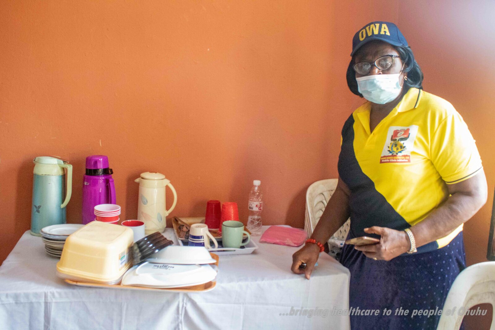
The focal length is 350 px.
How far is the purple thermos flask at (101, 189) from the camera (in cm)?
148.0
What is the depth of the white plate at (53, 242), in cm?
117.0
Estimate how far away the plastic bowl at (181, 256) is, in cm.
108.8
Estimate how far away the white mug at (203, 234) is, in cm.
131.7
